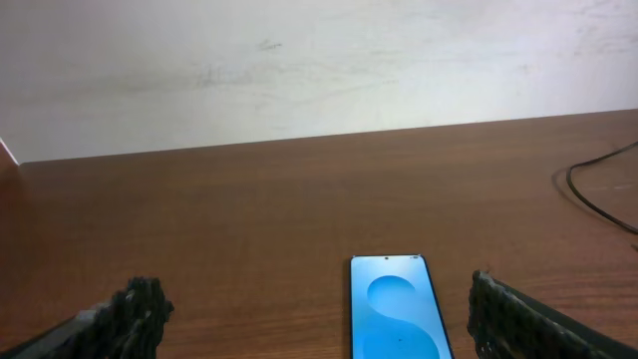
Horizontal alignment with the phone at (397, 319) requires moving which way, left or right? right
What forward advance puts the fingertips level with the phone at (397, 319), in millimeters? Just the number. 117
To have my jaws aim straight at the phone at (397, 319), which way in my camera view: up or down? down
